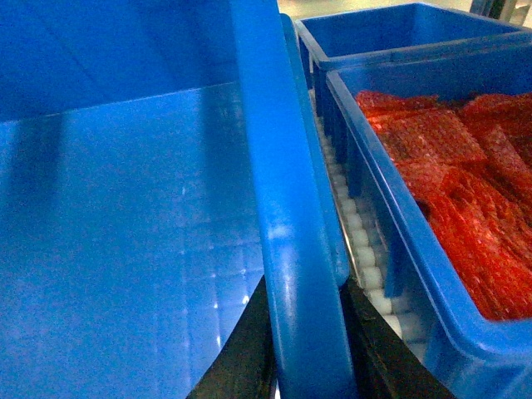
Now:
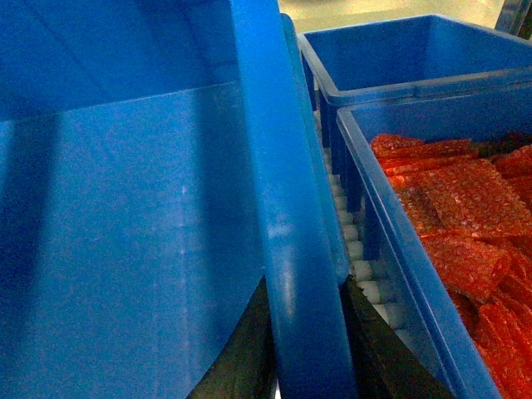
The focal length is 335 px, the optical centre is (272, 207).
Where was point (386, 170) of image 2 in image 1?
[367, 119]
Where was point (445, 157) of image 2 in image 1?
[416, 109]
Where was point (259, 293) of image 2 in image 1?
on the gripper
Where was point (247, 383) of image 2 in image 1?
on the gripper
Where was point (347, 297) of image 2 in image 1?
on the gripper
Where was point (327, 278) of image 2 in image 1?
on the gripper
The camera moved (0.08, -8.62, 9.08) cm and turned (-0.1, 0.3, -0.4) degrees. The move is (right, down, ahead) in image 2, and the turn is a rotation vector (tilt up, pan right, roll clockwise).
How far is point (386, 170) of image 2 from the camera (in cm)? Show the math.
Same point in image 1: (367, 119)
Lens distortion: small
Without the rotation = (367, 119) rotated by (0.1, -0.3, 0.4) degrees = (366, 119)
Shift in y = 119 - 170 = -51 px
Pixels from centre = 119 - 207 = -88 px
Depth = (focal length × move down - pixels from centre × move ahead) / shift = (335 × (-8.62) - (-88) × 9.08) / (-51) = (-2887.7 - (-799.04)) / (-51) = -2088.66 / (-51) = 41.0 cm
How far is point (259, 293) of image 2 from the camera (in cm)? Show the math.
Same point in image 1: it moves with the camera, so can't triangulate
Depth ≈ 8.1 cm
